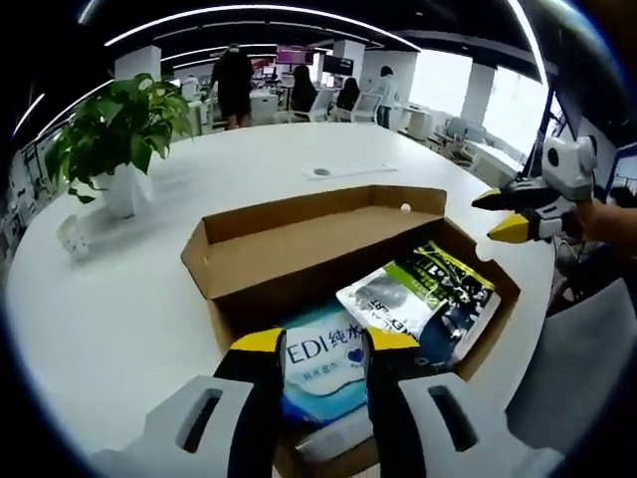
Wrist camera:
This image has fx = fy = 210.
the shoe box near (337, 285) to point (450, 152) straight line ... 475.5 cm
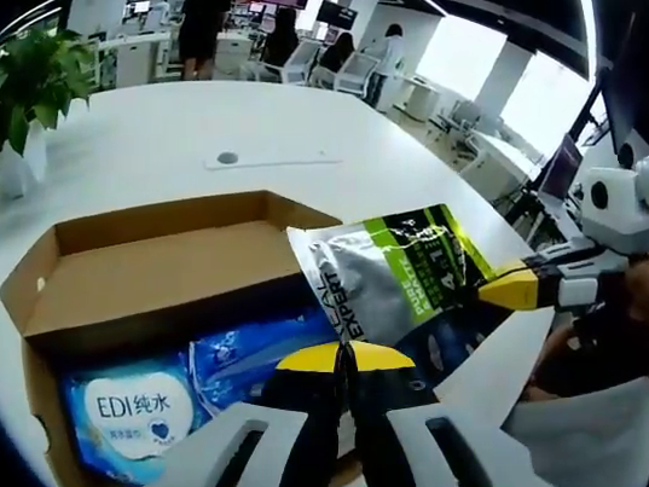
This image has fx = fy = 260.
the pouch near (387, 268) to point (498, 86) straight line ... 532.3 cm
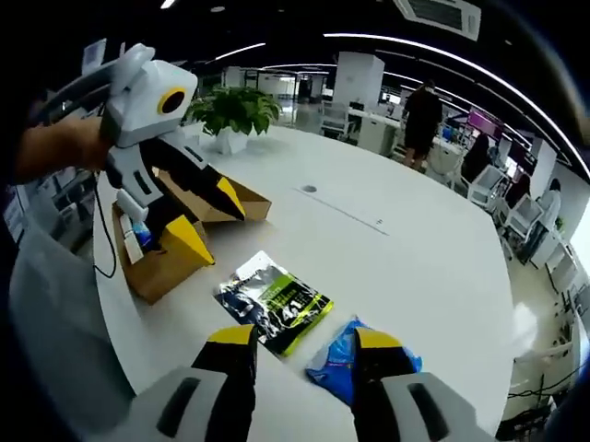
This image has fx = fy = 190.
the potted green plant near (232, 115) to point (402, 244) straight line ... 70.4 cm
